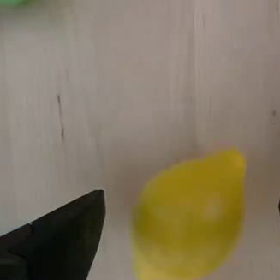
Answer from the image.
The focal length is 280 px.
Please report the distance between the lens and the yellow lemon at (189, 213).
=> 97 mm
